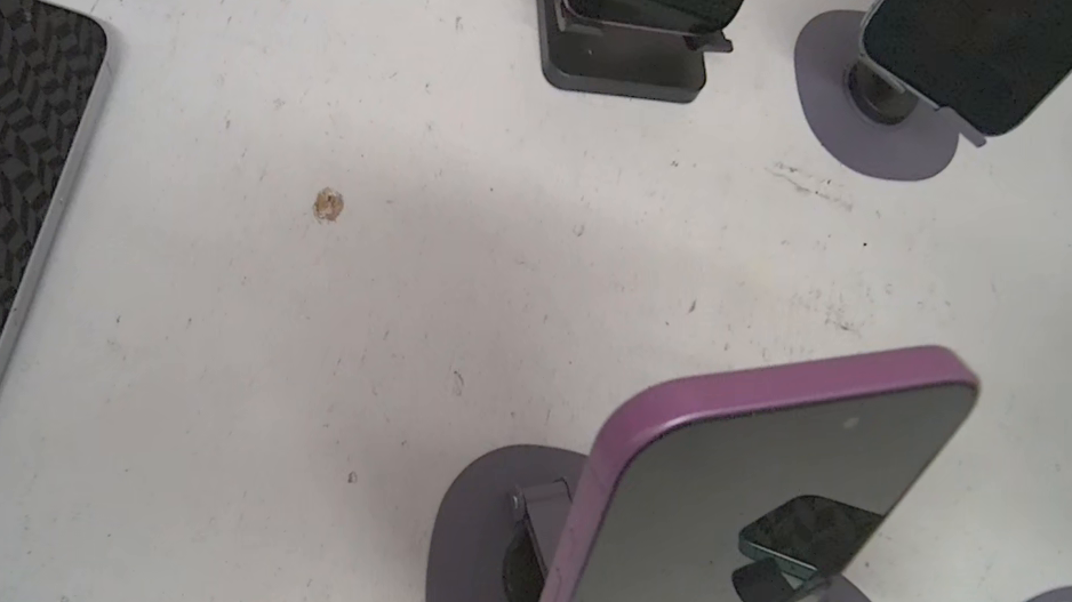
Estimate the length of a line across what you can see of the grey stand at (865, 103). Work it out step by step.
True span ≈ 8.6 cm
Edges: (799, 35), (935, 175)
Apparent span = √((935 - 799)² + (175 - 35)²) = 195 px
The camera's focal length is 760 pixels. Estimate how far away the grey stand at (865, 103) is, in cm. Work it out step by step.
Distance from the camera = focal length × true span / apparent span = 760 × 8.6 / 195 = 33.5 cm
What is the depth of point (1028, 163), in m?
0.370
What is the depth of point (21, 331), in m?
0.245
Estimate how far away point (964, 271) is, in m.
0.342
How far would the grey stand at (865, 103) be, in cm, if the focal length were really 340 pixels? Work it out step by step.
Distance from the camera = focal length × true span / apparent span = 340 × 8.6 / 195 = 15.0 cm
